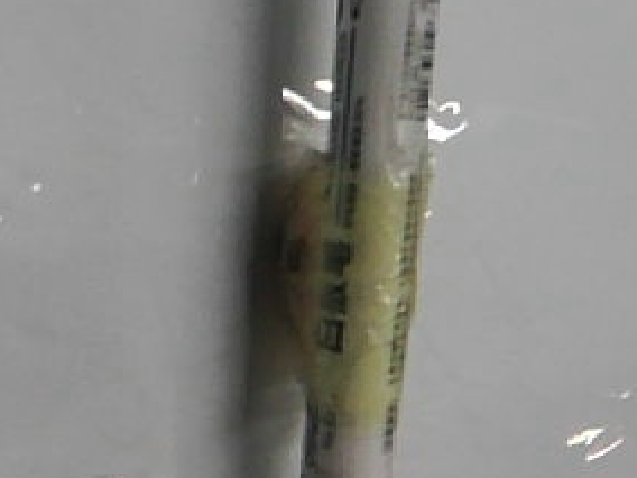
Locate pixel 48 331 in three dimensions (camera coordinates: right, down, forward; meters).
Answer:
(-0.038, 0.013, 0.161)

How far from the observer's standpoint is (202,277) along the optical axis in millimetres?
175

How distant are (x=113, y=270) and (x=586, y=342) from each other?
0.111 meters

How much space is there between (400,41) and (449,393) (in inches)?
3.01

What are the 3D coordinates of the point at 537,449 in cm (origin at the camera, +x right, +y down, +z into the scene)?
(4.6, 4.4, 22.8)

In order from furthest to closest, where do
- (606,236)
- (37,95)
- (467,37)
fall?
(606,236)
(467,37)
(37,95)

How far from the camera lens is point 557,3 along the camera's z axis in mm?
208

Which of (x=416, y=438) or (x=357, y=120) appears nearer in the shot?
(x=357, y=120)

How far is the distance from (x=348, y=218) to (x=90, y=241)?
0.038 metres

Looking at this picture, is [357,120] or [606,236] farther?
[606,236]

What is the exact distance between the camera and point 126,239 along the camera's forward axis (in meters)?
0.166

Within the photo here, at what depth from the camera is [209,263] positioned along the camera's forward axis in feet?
0.575

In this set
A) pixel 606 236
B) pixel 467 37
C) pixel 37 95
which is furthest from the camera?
pixel 606 236

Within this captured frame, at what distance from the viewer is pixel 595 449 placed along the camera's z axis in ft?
0.791

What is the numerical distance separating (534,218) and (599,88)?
0.100 ft

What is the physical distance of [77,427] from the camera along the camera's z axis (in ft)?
0.544

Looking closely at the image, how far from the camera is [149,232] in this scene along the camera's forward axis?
168mm

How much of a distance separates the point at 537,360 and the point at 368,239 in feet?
0.234

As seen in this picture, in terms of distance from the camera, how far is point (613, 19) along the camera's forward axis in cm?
21.9

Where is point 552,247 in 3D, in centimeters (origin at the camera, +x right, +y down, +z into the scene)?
(4.7, 0.2, 22.0)

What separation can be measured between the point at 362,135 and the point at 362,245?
17 millimetres

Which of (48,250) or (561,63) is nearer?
(48,250)

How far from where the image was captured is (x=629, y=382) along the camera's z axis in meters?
0.244
